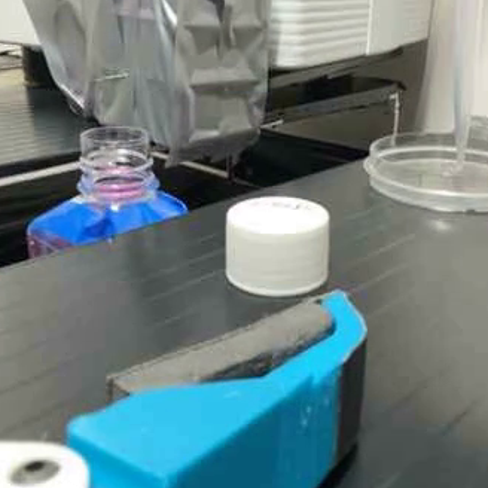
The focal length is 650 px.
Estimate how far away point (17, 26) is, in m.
0.585
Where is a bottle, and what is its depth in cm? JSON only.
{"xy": [121, 200], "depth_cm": 31.4}
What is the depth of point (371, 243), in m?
0.285
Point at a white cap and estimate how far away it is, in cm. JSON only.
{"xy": [277, 234], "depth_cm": 22.9}
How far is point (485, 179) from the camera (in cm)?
36.7
